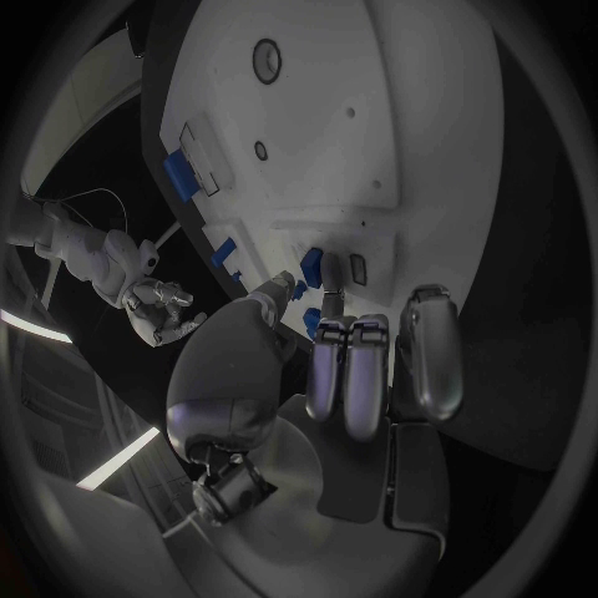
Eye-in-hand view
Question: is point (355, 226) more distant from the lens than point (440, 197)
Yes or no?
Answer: yes

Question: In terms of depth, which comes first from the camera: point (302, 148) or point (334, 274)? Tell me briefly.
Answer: Point (302, 148), by the look of it.

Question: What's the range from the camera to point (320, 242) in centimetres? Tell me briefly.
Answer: Maybe 12.7cm.

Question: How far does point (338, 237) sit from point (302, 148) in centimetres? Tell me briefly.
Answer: Roughly 5.3cm.

